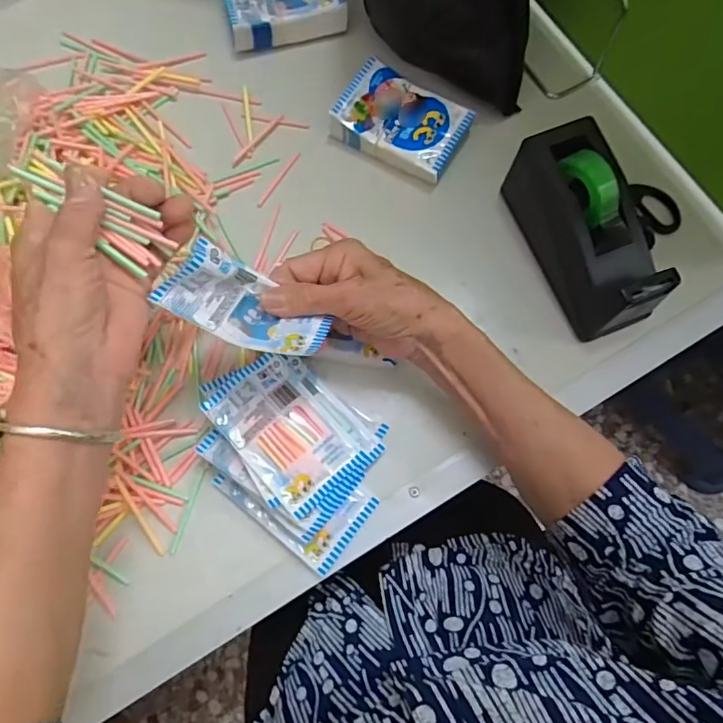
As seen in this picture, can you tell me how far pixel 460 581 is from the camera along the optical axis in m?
0.42

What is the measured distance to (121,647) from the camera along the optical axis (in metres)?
0.36

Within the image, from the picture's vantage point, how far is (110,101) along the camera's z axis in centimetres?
46.4

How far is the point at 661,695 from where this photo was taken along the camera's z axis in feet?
0.82

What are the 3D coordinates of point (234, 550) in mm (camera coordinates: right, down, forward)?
(-91, 137, 381)

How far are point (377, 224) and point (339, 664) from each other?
34.8cm

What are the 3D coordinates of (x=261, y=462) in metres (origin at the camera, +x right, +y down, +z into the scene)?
(-0.069, 0.069, 0.362)

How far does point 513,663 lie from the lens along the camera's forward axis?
302 millimetres

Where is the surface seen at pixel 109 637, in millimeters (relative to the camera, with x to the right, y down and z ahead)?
(-173, 189, 362)

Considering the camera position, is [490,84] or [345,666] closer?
[345,666]

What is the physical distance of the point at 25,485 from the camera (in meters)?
0.25

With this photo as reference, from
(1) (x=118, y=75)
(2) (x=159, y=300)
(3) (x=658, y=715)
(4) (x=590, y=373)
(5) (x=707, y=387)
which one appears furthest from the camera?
(5) (x=707, y=387)

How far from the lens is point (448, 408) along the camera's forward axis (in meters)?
0.40

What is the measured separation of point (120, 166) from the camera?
0.44 meters

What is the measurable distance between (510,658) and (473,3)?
45.2cm

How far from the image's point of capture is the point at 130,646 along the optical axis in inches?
14.31

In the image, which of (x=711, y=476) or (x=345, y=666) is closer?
(x=345, y=666)

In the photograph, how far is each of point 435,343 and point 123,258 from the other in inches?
7.72

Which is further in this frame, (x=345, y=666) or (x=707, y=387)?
(x=707, y=387)

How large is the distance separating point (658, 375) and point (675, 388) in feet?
0.20

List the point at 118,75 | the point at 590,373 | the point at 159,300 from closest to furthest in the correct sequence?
the point at 159,300, the point at 590,373, the point at 118,75

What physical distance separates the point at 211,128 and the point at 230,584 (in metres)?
0.38

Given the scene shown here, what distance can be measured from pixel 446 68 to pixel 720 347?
0.87 m
